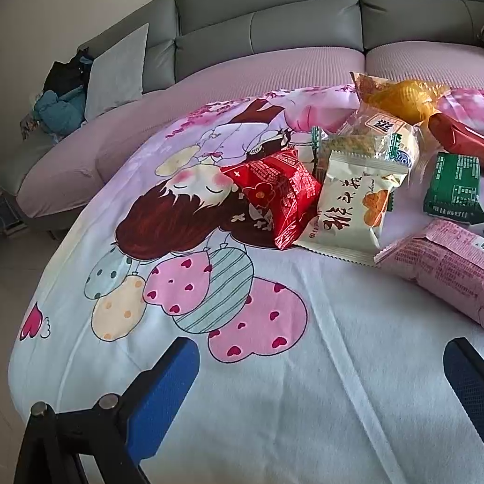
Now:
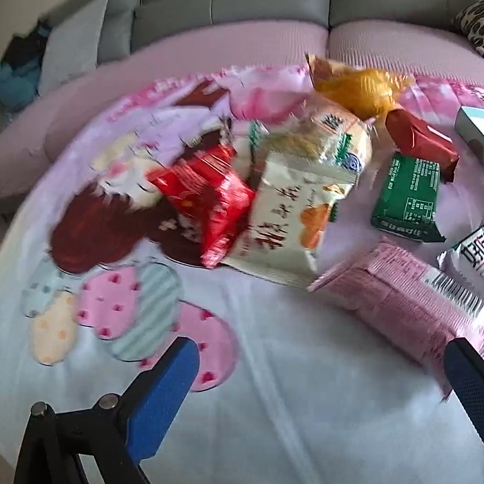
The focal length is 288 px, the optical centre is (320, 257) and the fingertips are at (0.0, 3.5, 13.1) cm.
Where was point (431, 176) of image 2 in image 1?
[472, 168]
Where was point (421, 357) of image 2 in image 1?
[477, 314]
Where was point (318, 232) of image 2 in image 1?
[380, 213]
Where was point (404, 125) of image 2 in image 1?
[445, 127]
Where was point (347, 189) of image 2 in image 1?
[401, 179]
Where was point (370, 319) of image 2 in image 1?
[429, 284]
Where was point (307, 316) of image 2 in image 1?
[372, 285]
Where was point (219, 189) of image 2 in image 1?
[291, 178]
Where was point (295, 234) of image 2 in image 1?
[360, 216]
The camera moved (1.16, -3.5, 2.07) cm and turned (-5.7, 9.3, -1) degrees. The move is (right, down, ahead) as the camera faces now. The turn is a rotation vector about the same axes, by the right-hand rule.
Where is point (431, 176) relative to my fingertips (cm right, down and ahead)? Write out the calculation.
Match in image 1: (472, 168)
Lens distortion: too large to triangulate
Depth by eye: about 20.8 cm
Right of the camera: about 8.7 cm
Down from the camera: about -6.4 cm
From the fingertips = (right, down, depth) - fingertips = (8.7, -6.4, 20.8) - (0.0, 3.5, 13.1) = (8.7, -9.9, 7.7) cm
Is that point where the fingertips would close? no
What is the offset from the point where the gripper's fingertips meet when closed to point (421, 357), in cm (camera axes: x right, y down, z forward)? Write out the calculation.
Match in image 1: (477, 314)
Lens distortion: significant, but it mostly cancels in the depth
Corrected for the turn = (477, 314) rotated by (5.7, -9.3, 1) degrees = (418, 284)
Disparity in y = 284 - 357 = -73 px
Pixels from centre = 284 - 257 = 27 px
Depth = (focal length * move down - pixels from centre * move ahead) / disparity = (288 * (-3.5) - 27 * 2.07) / (-73) = (-1008 - 55.89) / (-73) = -1063.89 / (-73) = 14.6 cm
Right of the camera: about 5.7 cm
Down from the camera: about 5.6 cm
From the fingertips = (right, down, depth) - fingertips = (5.7, 5.6, 14.6) - (0.0, 3.5, 13.1) = (5.7, 2.1, 1.5) cm
Is that point where the fingertips would close? no
